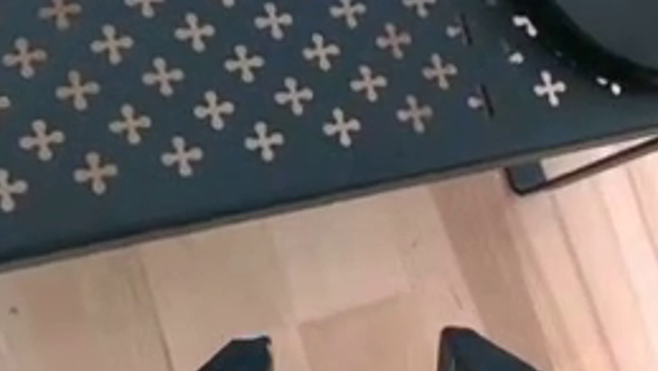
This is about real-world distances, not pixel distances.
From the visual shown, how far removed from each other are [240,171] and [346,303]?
0.502 feet

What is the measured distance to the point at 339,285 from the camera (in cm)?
30.0

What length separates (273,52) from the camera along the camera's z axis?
0.533ft

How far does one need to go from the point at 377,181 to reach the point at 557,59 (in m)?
0.051

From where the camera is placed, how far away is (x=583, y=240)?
0.335 m

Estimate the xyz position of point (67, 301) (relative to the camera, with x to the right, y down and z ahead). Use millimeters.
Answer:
(-88, 39, 271)

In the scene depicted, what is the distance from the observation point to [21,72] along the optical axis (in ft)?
0.484

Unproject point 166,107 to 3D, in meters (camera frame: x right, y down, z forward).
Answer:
(-0.031, -0.014, 0.154)

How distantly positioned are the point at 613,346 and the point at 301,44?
221 millimetres

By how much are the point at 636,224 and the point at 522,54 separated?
0.191 m

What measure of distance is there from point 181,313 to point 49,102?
0.478ft

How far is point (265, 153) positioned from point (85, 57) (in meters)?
0.038

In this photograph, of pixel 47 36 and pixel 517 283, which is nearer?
pixel 47 36

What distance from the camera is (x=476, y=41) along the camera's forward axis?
6.93 inches

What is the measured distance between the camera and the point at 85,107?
14.9 centimetres

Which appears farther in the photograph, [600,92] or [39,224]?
[600,92]

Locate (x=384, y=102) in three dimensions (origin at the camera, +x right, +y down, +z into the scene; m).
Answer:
(0.011, -0.016, 0.167)

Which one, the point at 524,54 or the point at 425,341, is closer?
the point at 524,54

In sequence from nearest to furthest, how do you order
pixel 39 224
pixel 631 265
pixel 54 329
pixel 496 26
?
pixel 39 224 < pixel 496 26 < pixel 54 329 < pixel 631 265

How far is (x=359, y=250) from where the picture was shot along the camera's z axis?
1.004ft

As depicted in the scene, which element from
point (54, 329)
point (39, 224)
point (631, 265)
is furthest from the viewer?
point (631, 265)

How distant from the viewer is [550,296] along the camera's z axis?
12.79 inches

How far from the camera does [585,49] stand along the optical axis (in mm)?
178
